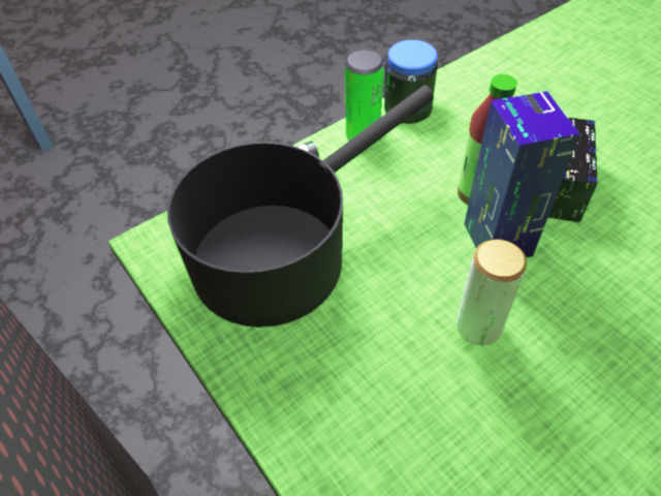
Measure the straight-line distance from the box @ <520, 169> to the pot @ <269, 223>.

33.7 centimetres.

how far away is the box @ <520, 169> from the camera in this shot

63.0 centimetres.

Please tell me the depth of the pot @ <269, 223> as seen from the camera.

81.1 centimetres.

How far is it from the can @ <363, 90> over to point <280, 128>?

124.8 centimetres.

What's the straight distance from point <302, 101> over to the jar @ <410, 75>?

130.5 centimetres.

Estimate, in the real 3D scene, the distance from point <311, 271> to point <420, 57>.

39.1 centimetres.

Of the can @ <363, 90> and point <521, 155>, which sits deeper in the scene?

The can @ <363, 90>.

